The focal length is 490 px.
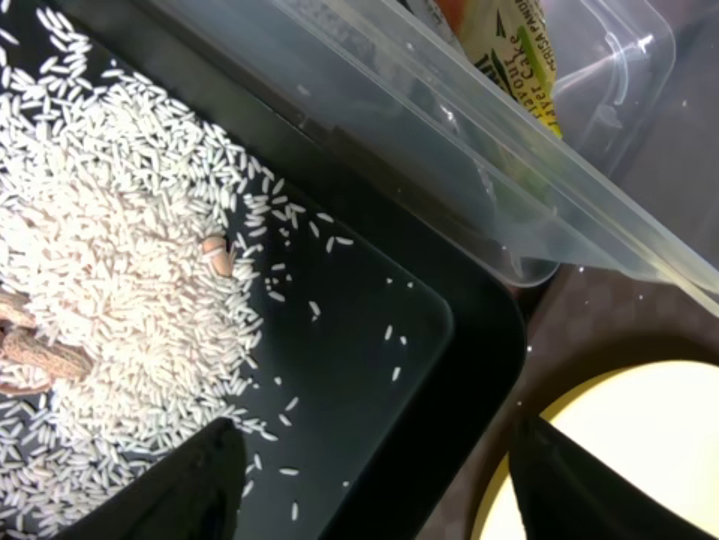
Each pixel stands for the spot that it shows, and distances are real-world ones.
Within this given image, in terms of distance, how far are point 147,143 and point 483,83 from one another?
0.127 meters

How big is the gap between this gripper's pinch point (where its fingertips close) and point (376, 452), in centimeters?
11.6

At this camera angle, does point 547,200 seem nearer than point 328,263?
Yes

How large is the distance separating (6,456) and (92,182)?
100 millimetres

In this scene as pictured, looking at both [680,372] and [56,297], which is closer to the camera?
[56,297]

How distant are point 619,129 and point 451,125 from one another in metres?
0.142

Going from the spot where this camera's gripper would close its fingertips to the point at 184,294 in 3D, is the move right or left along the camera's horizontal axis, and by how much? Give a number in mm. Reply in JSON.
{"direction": "left", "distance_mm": 66}

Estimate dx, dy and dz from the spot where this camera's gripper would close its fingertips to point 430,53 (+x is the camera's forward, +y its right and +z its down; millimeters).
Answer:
(1, 13, -77)

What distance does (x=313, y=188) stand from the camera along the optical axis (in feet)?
0.614

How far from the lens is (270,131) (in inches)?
6.84

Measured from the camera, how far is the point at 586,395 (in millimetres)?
216

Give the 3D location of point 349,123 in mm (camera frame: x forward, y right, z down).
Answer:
(173, -3, -52)

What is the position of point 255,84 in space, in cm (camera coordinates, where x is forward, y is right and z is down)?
(16.4, -3.5, -6.2)

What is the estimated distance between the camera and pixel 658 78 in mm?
215

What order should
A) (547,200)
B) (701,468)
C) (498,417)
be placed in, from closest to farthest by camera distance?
(547,200) < (498,417) < (701,468)

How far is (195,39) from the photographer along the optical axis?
157mm

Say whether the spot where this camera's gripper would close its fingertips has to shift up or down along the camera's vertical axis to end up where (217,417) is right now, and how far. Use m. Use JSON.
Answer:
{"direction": "down", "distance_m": 0.022}

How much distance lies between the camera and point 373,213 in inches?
7.22

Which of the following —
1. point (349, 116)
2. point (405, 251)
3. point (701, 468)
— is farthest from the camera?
point (701, 468)

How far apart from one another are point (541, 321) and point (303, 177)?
0.403 feet

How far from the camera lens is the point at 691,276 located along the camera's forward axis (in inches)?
4.46

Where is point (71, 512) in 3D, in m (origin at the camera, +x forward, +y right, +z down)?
(0.176, -0.104, 0.087)

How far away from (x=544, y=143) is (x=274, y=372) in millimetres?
132

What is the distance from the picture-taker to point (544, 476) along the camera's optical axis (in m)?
0.073

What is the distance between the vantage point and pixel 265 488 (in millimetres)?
193

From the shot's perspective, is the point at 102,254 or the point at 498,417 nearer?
the point at 102,254

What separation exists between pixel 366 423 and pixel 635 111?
184 mm
